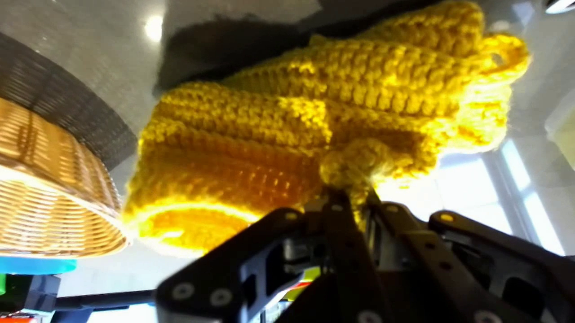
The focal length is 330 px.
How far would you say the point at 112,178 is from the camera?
30.4 cm

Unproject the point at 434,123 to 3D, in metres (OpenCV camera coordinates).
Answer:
(0.067, -0.018, 0.151)

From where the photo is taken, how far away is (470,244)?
11.0 cm

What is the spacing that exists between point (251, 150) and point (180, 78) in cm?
7.2

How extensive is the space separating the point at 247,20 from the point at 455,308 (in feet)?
0.49

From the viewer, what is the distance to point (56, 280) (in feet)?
2.17

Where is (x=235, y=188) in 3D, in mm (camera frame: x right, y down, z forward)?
(-25, 12, 157)

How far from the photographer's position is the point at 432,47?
0.14 metres

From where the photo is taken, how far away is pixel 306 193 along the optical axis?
161 mm

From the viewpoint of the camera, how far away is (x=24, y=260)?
41.2 cm

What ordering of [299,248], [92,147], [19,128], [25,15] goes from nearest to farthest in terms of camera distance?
[299,248]
[25,15]
[19,128]
[92,147]

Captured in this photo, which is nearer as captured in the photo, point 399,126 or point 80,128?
point 399,126

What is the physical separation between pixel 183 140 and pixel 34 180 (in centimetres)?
8.3

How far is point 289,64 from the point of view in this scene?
15.8 cm

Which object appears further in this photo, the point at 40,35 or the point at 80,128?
the point at 80,128

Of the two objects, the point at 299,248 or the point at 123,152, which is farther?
the point at 123,152

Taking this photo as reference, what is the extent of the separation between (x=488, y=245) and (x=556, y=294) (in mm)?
21

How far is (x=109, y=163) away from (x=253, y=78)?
0.18 meters

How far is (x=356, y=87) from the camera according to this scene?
0.15 meters

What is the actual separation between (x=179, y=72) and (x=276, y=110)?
7.2cm

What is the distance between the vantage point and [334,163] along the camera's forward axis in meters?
0.14

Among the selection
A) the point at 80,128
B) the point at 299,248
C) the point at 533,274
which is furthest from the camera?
the point at 80,128

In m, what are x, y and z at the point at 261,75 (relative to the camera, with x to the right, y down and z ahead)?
(-0.014, -0.043, 0.165)
